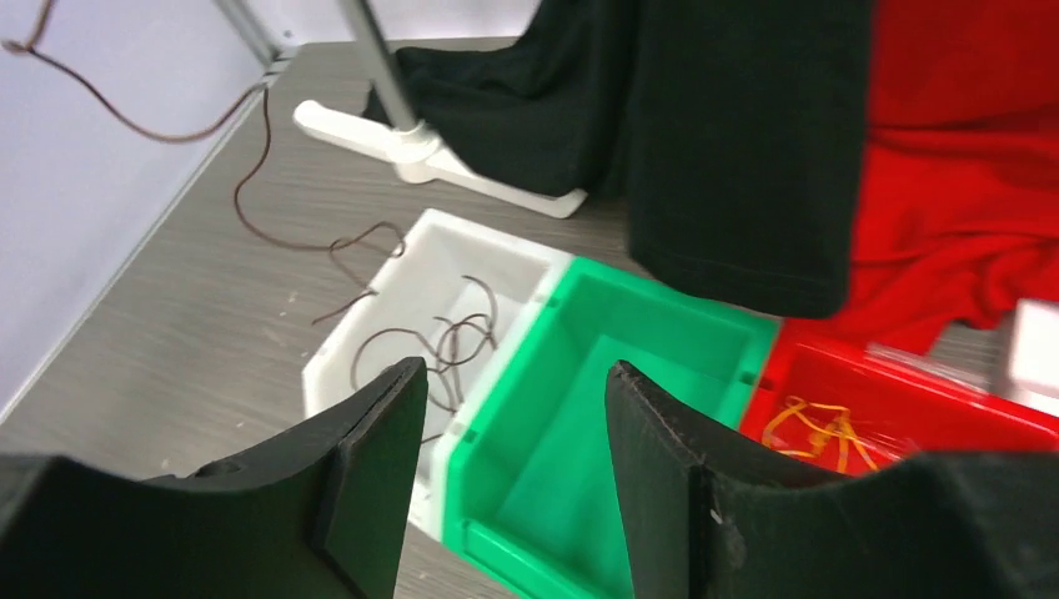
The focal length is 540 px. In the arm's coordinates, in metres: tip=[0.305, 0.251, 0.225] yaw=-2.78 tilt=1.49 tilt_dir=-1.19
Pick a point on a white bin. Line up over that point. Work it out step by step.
White bin: pixel (453, 248)
Spot straight below the gripper: (616, 532)
Gap right in the picture ≈ -0.089 m
Gap up in the picture ≈ 0.189 m
Picture right, in the arm's axes = (cos(yaw), sin(yaw)) = (cos(-2.78), sin(-2.78)) = (-0.935, -0.354)
Picture up, in the arm's axes = (-sin(yaw), cos(yaw)) = (0.354, -0.935)
Move = gap right * picture right + gap up * picture up = -0.089 * (-0.935, -0.354) + 0.189 * (0.354, -0.935) = (0.150, -0.145) m
Goal = tip + move = (0.305, 0.251) + (0.150, -0.145) = (0.455, 0.106) m
Distance to move = sqrt(0.150^2 + (-0.145)^2) = 0.209 m
Lined up before the move (within 0.02 m)? 0.209 >= 0.02, so no
